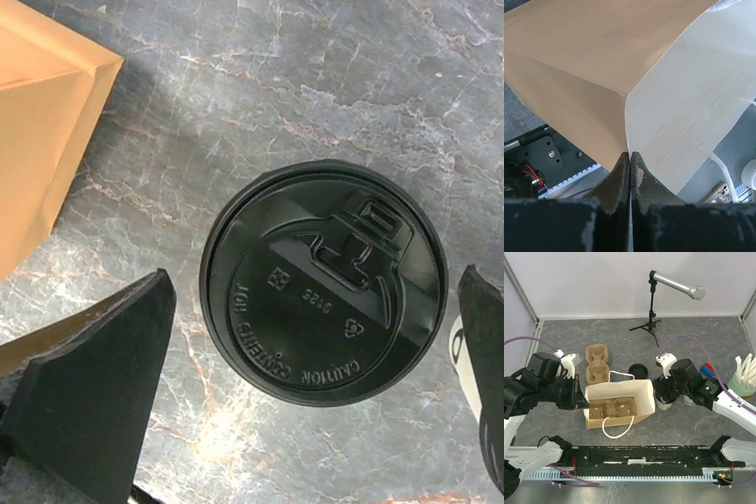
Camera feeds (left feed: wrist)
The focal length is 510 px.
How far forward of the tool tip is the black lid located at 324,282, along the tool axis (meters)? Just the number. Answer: 0.015
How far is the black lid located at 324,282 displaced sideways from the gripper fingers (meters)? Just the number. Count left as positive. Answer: -0.003
